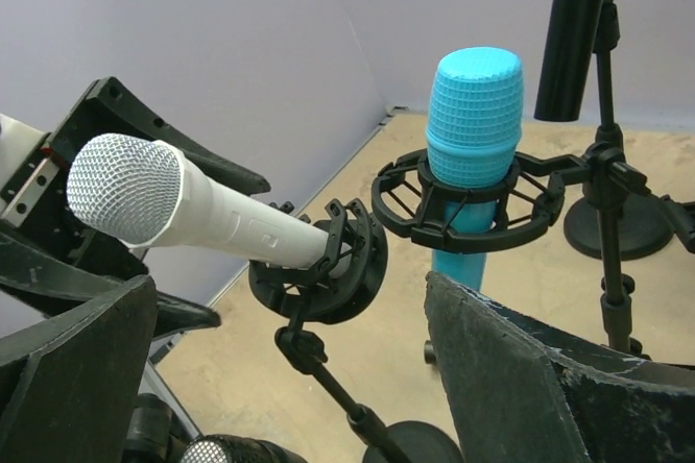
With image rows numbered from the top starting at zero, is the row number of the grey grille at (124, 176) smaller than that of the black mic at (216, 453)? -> yes
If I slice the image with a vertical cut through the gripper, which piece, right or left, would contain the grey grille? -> left
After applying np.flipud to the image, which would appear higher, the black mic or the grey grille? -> the black mic
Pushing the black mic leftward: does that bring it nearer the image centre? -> no
